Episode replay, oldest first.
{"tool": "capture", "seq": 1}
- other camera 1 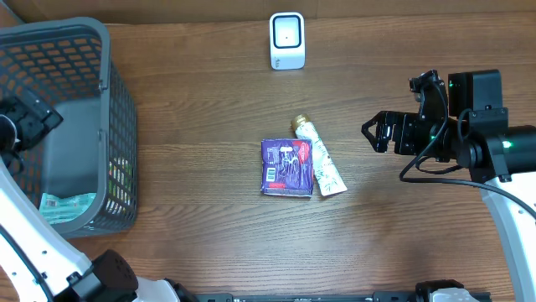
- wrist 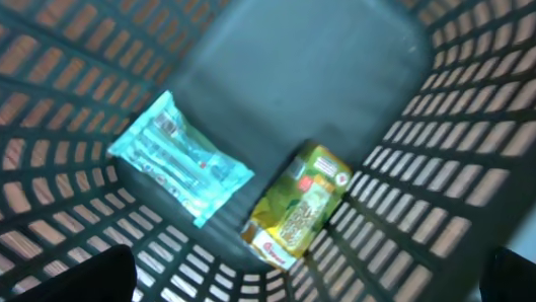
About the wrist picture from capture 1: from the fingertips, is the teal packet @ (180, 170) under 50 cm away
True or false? True.
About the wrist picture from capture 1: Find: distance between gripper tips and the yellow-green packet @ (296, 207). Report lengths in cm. 24
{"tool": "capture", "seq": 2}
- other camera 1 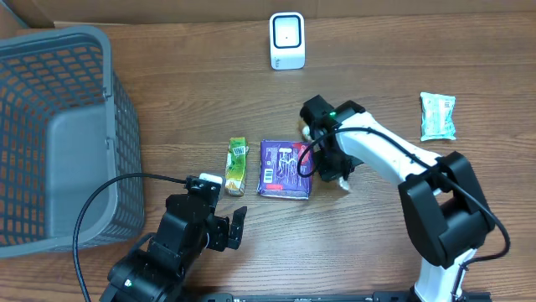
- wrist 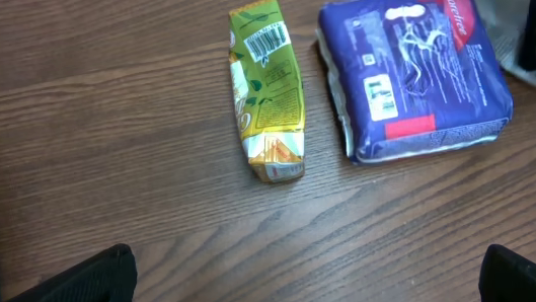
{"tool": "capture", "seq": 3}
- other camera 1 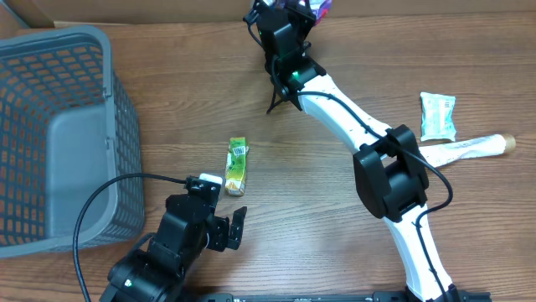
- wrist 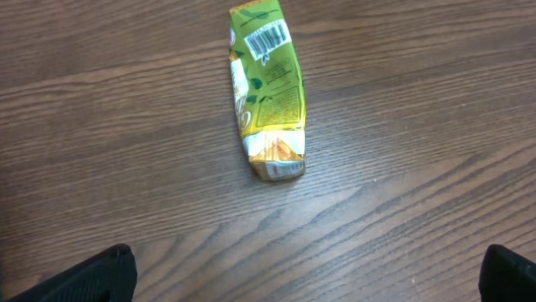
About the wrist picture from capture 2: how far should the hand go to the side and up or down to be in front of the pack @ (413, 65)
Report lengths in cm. right 8, up 2
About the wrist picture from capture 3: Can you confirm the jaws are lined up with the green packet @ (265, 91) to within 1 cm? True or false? False.
